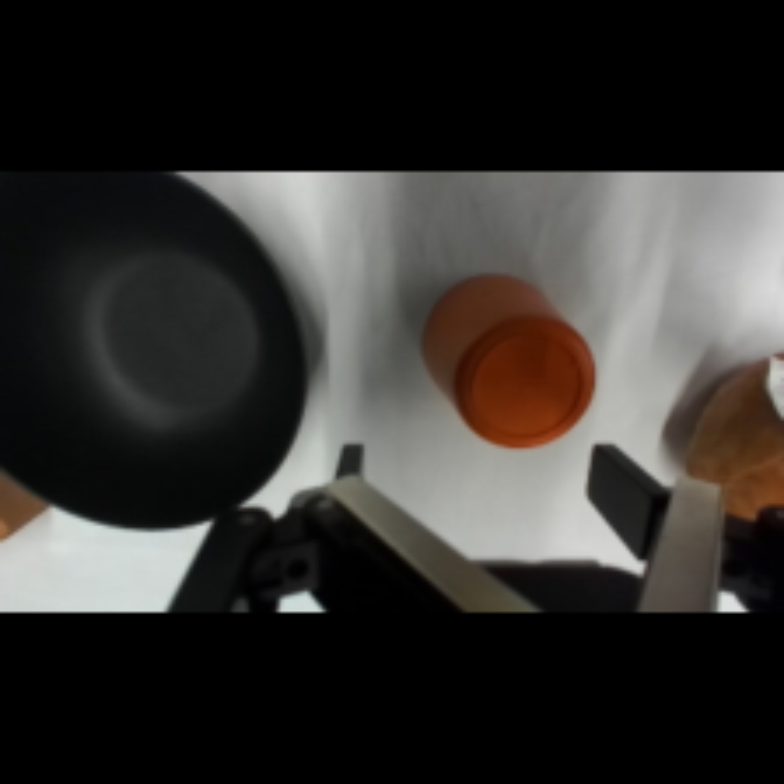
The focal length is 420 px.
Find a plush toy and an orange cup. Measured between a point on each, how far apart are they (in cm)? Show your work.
Plush toy: at (740, 442), depth ≈ 21.0 cm
Orange cup: at (516, 372), depth ≈ 17.0 cm
Gap in the image plane ≈ 12.7 cm
Depth gap = 21.0 − 17.0 = 4.0 cm
Straight-line distance = √(gap in the image plane² + depth gap²) = √(12.7² + 4.0²) = 13.3 cm
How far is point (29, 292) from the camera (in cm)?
21.6
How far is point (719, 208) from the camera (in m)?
0.223
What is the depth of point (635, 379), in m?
0.252
